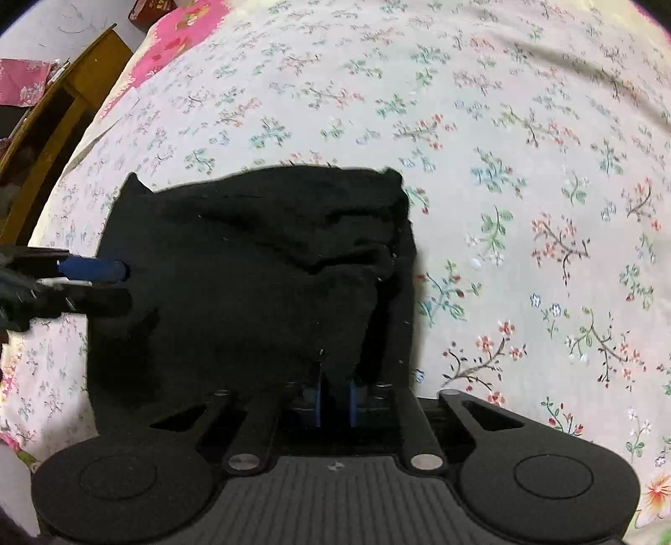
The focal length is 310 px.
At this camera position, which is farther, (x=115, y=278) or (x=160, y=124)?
(x=160, y=124)

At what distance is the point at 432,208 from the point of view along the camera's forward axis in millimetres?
214

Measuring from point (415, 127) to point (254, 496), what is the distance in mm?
283

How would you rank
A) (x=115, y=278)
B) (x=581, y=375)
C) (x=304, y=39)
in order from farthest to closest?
1. (x=304, y=39)
2. (x=115, y=278)
3. (x=581, y=375)

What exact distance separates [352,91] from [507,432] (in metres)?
0.332

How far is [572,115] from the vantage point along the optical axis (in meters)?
0.210

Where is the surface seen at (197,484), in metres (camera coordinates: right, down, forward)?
(-0.027, 0.036, 0.045)

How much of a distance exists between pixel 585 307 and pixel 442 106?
218mm

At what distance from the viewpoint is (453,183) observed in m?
0.216

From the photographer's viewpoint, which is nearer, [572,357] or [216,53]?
[572,357]

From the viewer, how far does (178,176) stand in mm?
300

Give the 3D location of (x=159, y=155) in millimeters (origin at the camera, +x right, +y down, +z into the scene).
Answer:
(-243, -185, 333)

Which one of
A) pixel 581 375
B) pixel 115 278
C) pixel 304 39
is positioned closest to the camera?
pixel 581 375

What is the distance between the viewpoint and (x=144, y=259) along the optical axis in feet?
0.744

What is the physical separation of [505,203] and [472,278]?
0.069 m

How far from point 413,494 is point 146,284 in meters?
0.246

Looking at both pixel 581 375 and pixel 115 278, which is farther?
pixel 115 278

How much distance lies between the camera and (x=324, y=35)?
1.094 feet

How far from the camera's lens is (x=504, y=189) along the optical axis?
0.672 feet

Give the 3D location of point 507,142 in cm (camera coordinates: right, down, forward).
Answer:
(14.4, -13.1, 21.7)

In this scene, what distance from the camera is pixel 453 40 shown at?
11.09 inches

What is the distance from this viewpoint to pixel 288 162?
261mm

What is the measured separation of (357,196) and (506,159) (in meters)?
0.145
